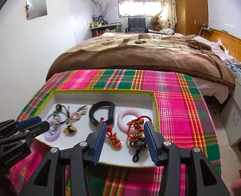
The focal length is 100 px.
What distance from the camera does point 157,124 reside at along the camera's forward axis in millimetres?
156

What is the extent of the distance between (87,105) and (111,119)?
3.47 inches

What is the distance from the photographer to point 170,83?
277 millimetres

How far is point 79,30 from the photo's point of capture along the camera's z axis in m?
1.760

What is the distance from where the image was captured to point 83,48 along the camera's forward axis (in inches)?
30.94

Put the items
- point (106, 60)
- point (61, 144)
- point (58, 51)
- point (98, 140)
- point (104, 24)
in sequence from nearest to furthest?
point (98, 140) → point (61, 144) → point (106, 60) → point (58, 51) → point (104, 24)

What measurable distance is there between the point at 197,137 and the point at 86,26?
278.9 cm

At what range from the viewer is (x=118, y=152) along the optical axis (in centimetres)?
15.0

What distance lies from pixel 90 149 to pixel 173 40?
1.293 metres

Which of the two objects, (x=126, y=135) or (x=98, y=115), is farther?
(x=98, y=115)

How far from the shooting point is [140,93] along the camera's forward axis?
216mm

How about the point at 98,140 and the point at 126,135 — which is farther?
the point at 126,135

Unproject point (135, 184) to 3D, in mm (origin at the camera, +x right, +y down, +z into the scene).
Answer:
(20, 127, 108)

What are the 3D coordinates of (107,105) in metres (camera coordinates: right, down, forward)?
(-0.030, 0.016, 0.226)

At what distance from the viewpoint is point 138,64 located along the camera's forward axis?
60.6 centimetres

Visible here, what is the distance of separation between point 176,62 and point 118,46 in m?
0.454

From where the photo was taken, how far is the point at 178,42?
0.854m

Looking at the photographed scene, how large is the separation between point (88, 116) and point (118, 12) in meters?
2.987

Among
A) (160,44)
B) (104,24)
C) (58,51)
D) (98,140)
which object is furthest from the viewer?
(104,24)

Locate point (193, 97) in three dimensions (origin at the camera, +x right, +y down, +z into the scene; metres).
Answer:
(0.196, -0.001, 0.222)

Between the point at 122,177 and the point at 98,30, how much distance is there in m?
2.903

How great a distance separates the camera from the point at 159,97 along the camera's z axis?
0.239 m
